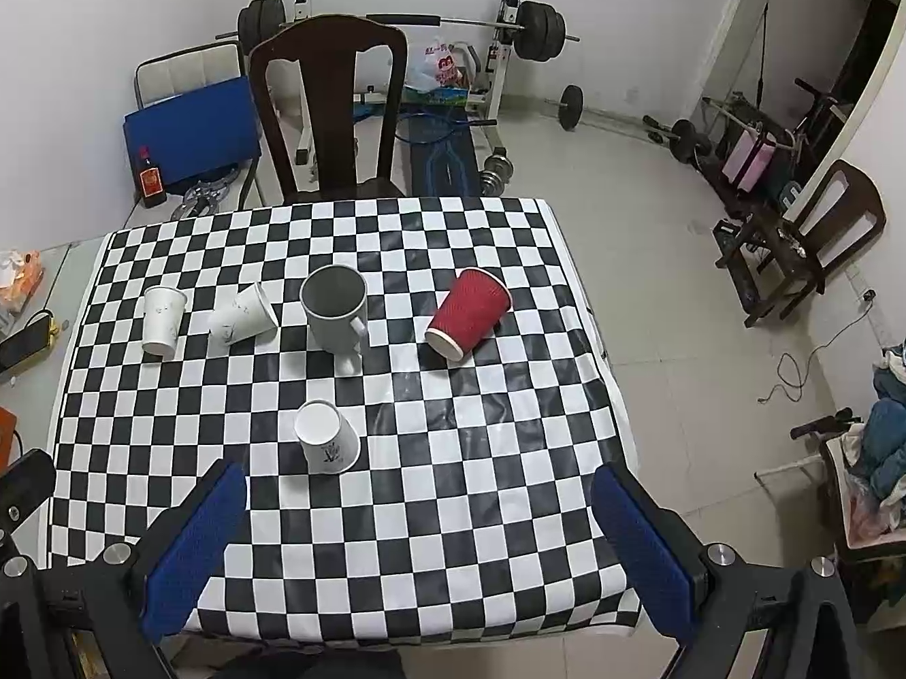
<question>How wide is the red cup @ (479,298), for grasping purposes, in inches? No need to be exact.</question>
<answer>3</answer>
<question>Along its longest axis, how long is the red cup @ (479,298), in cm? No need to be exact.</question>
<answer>13</answer>
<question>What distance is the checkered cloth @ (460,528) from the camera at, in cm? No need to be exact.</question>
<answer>48</answer>
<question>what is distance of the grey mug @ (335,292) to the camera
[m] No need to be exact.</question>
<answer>0.56</answer>
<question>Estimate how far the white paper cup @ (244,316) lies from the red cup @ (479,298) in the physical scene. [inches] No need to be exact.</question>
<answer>13</answer>
